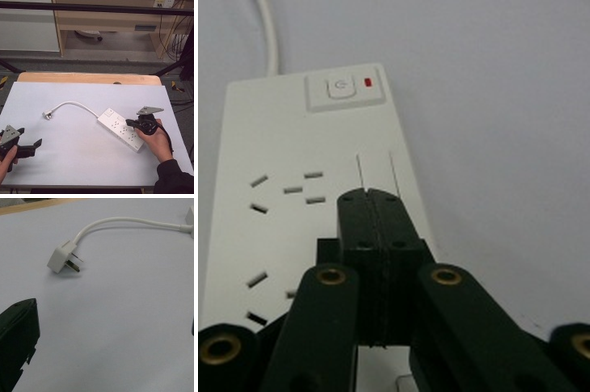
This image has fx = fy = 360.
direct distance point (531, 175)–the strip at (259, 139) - 5.2 in
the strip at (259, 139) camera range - 6.1 in
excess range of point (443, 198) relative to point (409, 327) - 3.7 in
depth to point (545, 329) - 5.7 in
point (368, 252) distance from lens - 3.0 in
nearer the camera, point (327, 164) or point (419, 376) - point (419, 376)
